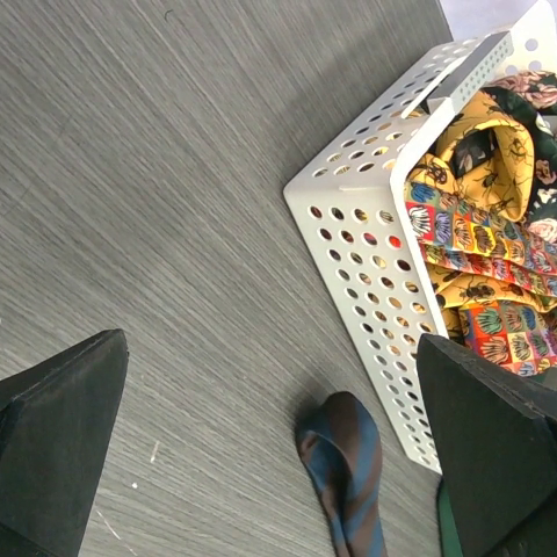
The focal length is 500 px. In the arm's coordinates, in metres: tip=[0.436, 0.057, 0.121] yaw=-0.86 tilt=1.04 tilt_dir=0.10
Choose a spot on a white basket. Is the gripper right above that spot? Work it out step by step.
White basket: pixel (345, 200)
Spot straight below the gripper: (107, 305)
Error right in the image ~ 0.100 m
Error up in the image ~ 0.049 m
Image right, in the arm's axes = (cos(yaw), sin(yaw)) = (cos(-0.86), sin(-0.86)) = (0.652, -0.758)
Image up, in the arm's axes = (-sin(yaw), cos(yaw)) = (0.758, 0.652)
Move = error right * image right + error up * image up = 0.100 * (0.652, -0.758) + 0.049 * (0.758, 0.652) = (0.102, -0.044) m
Goal = tip + move = (0.436, 0.057) + (0.102, -0.044) = (0.538, 0.013) m
Length of the move = sqrt(0.102**2 + (-0.044)**2) = 0.111 m
Lined up (within 0.02 m)? 0.111 >= 0.02, so no
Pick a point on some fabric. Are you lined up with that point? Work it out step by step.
Fabric: pixel (338, 440)
Spot straight below the gripper: (107, 305)
Error right in the image ~ 0.125 m
Error up in the image ~ -0.089 m
Image right, in the arm's axes = (cos(yaw), sin(yaw)) = (cos(-0.86), sin(-0.86)) = (0.652, -0.758)
Image up, in the arm's axes = (-sin(yaw), cos(yaw)) = (0.758, 0.652)
Move = error right * image right + error up * image up = 0.125 * (0.652, -0.758) + (-0.089) * (0.758, 0.652) = (0.014, -0.153) m
Goal = tip + move = (0.436, 0.057) + (0.014, -0.153) = (0.450, -0.096) m
Length of the move = sqrt(0.014**2 + (-0.153)**2) = 0.154 m
Lined up (within 0.02 m)? 0.154 >= 0.02, so no
